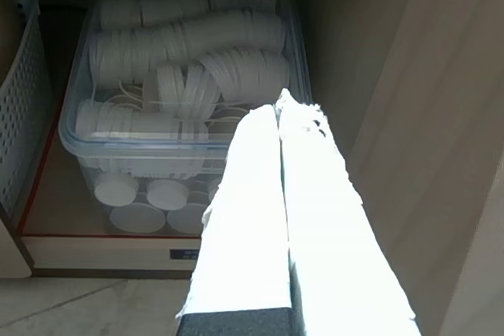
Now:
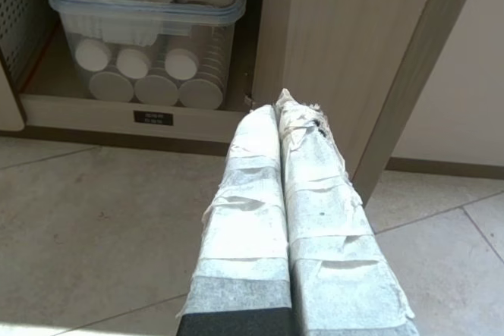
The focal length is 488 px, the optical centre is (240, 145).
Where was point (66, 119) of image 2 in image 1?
[83, 258]
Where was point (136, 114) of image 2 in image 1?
[173, 252]
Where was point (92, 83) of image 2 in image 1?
[114, 214]
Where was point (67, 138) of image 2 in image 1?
[82, 273]
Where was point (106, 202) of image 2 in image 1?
out of view
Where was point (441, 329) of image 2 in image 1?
out of view
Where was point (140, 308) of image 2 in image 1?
out of view
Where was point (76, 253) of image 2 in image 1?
out of view
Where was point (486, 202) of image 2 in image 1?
out of view
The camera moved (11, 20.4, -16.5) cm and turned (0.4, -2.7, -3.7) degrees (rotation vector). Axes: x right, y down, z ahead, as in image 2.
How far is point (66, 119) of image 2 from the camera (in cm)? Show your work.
In image 1: (83, 258)
Lens distortion: small
Without the rotation = (83, 258) rotated by (-0.4, 2.7, 3.7) degrees = (101, 250)
Disparity in y = 250 - 119 = 131 px
Pixels from centre = 250 - 145 = 105 px
Depth = (focal length * move down - pixels from centre * move ahead) / disparity = (488 * 20.4 - 105 * (-16.5)) / 131 = (9955.2 - (-1732.5)) / 131 = 11687.7 / 131 = 89.2 cm
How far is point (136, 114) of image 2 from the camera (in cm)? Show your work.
In image 1: (173, 252)
Lens distortion: small
Without the rotation = (173, 252) rotated by (-0.4, 2.7, 3.7) degrees = (189, 251)
Disparity in y = 251 - 114 = 137 px
Pixels from centre = 251 - 145 = 106 px
Depth = (focal length * move down - pixels from centre * move ahead) / disparity = (488 * 20.4 - 106 * (-16.5)) / 137 = (9955.2 - (-1749)) / 137 = 11704.2 / 137 = 85.4 cm
